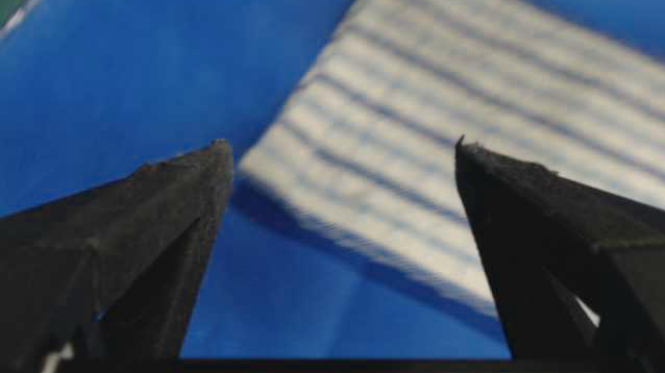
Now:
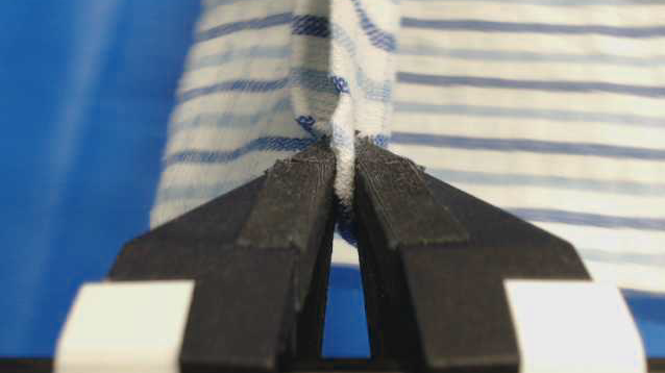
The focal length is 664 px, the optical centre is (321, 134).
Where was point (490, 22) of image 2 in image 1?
out of view
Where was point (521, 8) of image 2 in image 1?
out of view
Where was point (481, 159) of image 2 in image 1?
out of view
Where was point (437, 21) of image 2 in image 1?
out of view
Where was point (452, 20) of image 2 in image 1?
out of view
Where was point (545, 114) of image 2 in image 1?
out of view
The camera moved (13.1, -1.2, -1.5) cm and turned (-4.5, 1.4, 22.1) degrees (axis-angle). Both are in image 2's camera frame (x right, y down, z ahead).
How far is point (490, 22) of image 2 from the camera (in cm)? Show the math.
Same point in image 1: out of view, so can't triangulate
Depth by eye ≈ 26.0 cm
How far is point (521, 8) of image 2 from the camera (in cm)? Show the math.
Same point in image 1: out of view, so can't triangulate
Depth by eye ≈ 26.1 cm
